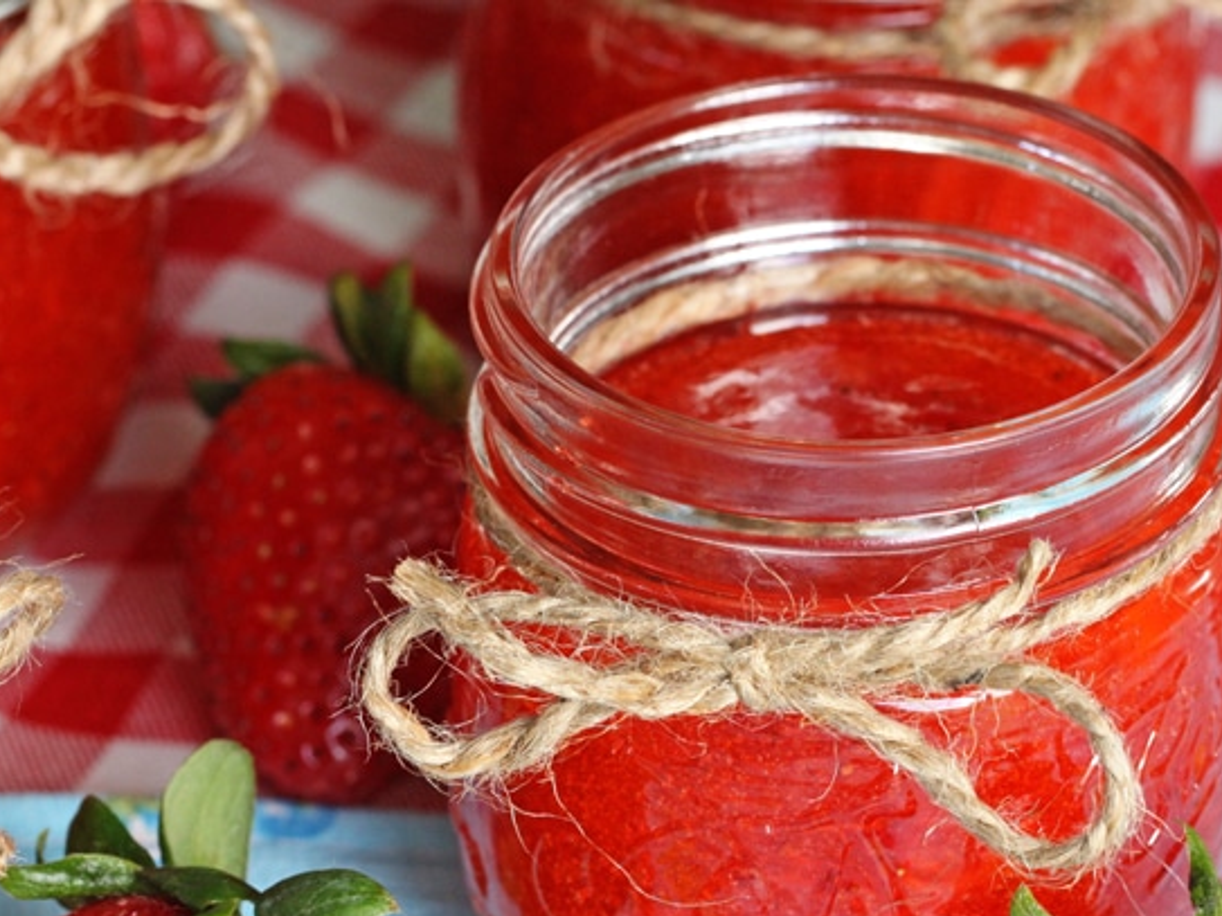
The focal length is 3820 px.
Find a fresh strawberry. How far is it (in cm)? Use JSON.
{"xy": [320, 532], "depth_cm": 42.3}
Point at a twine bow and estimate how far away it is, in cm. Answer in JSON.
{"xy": [768, 674], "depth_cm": 34.3}
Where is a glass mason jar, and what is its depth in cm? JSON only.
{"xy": [818, 527], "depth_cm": 34.6}
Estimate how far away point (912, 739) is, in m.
0.342
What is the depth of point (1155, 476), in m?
0.357
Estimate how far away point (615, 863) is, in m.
0.365
